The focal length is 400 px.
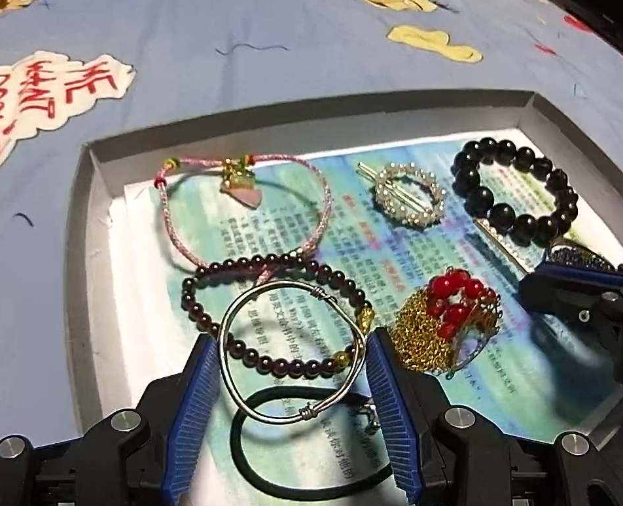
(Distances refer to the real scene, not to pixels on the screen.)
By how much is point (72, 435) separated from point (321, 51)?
0.310 meters

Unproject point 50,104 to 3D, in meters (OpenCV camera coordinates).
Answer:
(-0.174, -0.099, 0.215)

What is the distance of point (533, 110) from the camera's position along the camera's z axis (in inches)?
9.88

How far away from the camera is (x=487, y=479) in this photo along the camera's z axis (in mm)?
60

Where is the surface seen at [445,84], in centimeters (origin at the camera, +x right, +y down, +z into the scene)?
(11.2, -13.8, 29.8)

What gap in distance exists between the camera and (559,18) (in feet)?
2.017

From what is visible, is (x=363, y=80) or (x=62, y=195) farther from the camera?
(x=363, y=80)

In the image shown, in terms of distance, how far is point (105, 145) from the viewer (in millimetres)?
162

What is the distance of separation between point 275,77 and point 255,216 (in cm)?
13.4

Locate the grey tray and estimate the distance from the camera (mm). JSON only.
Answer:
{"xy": [86, 231], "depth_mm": 142}

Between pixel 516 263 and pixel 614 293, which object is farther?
pixel 516 263

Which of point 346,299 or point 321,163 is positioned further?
point 321,163

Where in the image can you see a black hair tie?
[315, 459]

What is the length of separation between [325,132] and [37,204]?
155mm

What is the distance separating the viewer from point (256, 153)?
19.9 cm

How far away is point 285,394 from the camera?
0.134 metres

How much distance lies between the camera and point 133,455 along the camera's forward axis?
0.068 m

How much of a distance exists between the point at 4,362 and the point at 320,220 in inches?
5.97

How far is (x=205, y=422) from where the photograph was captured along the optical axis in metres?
0.098

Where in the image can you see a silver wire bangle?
(292, 352)

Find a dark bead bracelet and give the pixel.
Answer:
(275,316)
